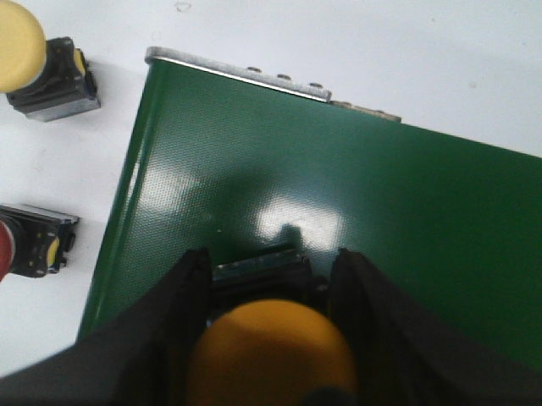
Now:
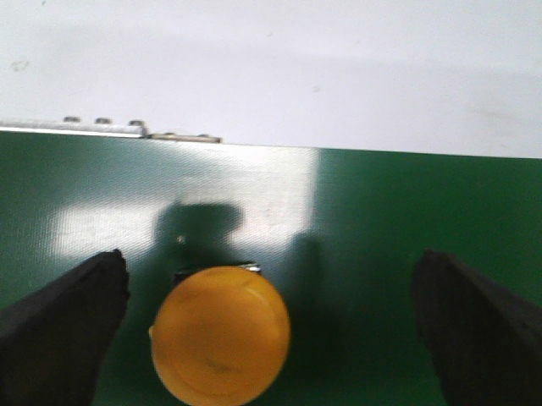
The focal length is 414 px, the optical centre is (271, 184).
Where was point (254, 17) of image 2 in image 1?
out of view
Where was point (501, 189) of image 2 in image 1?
out of view
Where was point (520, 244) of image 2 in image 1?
out of view
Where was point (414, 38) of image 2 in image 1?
out of view
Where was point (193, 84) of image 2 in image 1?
[348, 56]
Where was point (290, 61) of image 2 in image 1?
[452, 50]
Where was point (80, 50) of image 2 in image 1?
[244, 1]
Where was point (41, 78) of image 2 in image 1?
[203, 22]
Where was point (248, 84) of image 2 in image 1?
[404, 66]
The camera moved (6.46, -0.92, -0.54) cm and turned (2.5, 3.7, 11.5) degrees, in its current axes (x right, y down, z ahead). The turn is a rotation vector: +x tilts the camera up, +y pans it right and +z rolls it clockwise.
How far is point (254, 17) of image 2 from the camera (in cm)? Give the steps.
In image 1: out of view, so can't triangulate
Estimated depth ≈ 27.4 cm
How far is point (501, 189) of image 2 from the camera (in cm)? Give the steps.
In image 1: out of view, so can't triangulate
Estimated depth ≈ 21.0 cm
